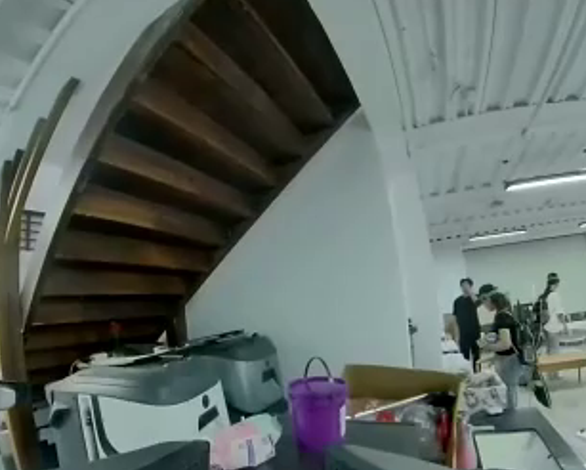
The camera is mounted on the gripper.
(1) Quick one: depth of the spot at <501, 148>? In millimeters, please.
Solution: Estimated at 2639 millimeters.
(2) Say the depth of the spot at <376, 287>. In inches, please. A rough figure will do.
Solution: It's 67 inches away.
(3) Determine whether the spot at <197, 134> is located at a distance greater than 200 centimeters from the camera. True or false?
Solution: false
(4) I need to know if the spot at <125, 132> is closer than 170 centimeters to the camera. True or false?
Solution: true
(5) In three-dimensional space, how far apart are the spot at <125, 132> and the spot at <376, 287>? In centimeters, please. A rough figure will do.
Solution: ~156 centimeters
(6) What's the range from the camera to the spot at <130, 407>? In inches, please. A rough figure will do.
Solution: Somewhere near 28 inches.
